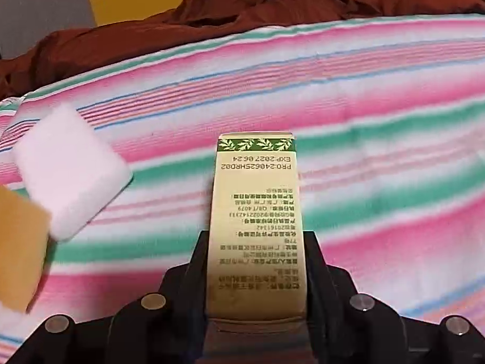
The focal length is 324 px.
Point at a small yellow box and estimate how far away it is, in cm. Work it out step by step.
Position in the image: (257, 234)
Opposite edges: (209, 228), (302, 228)
Span in pixels = 302 - 209 = 93 px
Real span ≈ 3.0 cm
Distance from the camera = focal length * real span / span in pixels = 324 * 3.0 / 93 = 10.5 cm
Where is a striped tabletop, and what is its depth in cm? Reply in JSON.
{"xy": [447, 155], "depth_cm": 14.9}
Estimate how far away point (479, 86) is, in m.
0.180
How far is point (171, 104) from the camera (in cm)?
21.2
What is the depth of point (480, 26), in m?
0.233
